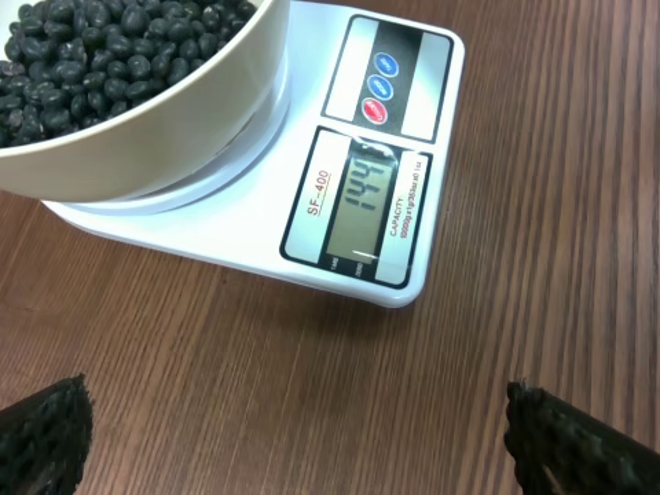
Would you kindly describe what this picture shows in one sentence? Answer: A white bowl of black beans sits on a white digital kitchen scale on a brown wood-grain surface, with two dark gripper fingers at the lower edges.
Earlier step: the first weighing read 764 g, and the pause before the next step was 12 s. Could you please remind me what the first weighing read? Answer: The first weighing read 764 g.
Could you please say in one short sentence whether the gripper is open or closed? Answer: The gripper is open.
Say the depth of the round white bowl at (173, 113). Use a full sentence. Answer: Judging by eye, the round white bowl at (173, 113) is 127 millimeters from the camera.
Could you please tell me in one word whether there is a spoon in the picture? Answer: No
